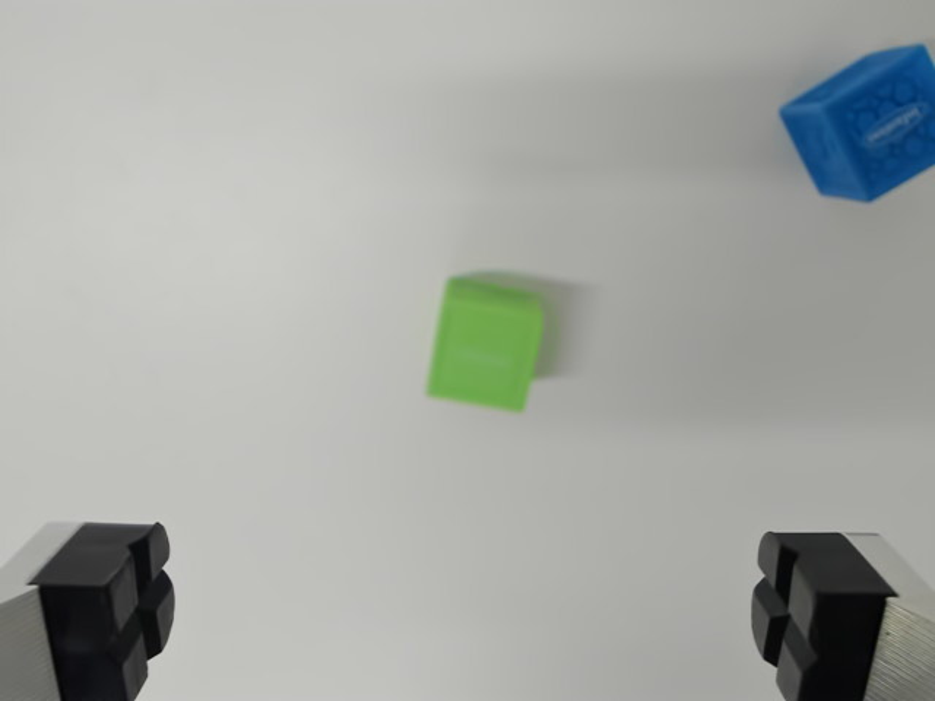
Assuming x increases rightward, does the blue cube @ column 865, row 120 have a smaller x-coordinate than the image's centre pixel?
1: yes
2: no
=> 2: no
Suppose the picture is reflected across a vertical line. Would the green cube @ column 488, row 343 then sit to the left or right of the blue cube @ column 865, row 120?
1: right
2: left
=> 1: right
